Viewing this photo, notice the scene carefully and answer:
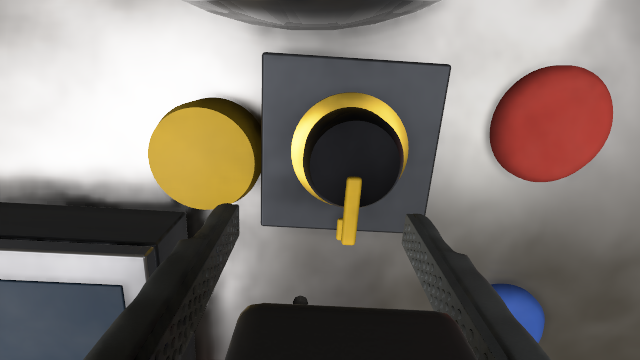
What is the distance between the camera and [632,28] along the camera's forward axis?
217 mm

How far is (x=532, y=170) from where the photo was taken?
232 millimetres

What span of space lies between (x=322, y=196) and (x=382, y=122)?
0.168 ft

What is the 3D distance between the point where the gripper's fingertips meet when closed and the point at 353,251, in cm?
10.8

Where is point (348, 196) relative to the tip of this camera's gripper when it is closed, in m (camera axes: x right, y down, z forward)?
(0.014, -0.013, 0.011)

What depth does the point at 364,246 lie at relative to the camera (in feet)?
0.869

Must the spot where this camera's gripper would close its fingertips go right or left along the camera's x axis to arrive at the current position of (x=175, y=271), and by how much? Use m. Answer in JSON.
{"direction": "left", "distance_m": 0.047}

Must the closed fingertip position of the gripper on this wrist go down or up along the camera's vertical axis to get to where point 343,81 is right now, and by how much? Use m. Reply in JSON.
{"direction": "up", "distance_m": 0.079}

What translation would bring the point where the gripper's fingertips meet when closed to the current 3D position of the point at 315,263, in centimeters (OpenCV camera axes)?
(-0.5, 4.5, 10.2)

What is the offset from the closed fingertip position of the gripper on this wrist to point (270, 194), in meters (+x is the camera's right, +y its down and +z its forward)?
(-0.033, -0.012, 0.051)

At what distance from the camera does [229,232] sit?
0.480 feet

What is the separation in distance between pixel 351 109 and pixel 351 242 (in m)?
0.073

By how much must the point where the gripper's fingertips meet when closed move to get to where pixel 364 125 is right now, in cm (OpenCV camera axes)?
(2.2, -5.0, 0.5)

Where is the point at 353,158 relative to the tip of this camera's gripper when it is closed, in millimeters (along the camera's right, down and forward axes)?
(16, -33, 8)

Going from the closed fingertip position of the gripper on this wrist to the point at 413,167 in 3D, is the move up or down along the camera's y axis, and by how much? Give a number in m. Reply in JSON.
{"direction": "up", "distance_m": 0.030}

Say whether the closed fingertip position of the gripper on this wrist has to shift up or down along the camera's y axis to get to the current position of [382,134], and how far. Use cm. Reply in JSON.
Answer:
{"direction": "up", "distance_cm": 4.5}

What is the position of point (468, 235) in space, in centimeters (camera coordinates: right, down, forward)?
(11.6, 4.3, 26.3)

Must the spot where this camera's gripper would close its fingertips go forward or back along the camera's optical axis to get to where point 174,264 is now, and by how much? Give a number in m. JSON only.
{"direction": "back", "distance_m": 0.057}

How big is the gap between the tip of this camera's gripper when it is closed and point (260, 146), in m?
0.075

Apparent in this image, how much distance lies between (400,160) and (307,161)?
0.163 feet
